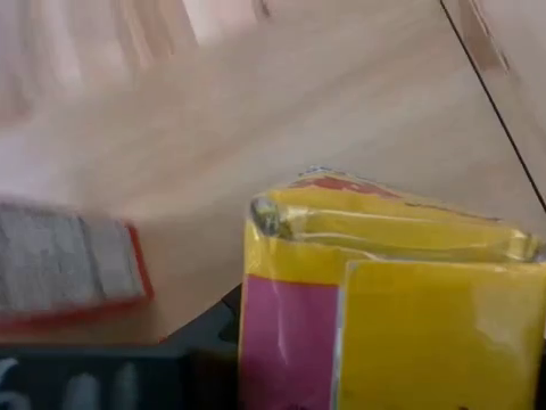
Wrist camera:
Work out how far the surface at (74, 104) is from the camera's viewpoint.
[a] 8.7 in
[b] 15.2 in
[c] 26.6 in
a
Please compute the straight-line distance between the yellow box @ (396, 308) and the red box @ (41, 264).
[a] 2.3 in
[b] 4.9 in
b
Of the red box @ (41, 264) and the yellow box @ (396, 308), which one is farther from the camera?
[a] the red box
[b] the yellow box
a
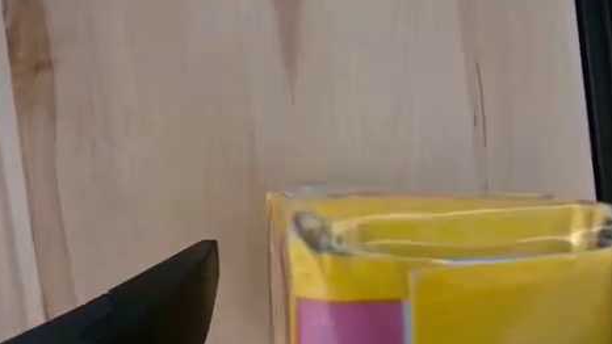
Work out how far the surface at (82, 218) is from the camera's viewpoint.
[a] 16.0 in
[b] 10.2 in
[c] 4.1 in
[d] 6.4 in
d
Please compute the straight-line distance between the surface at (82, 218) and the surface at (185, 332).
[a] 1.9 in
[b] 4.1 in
b
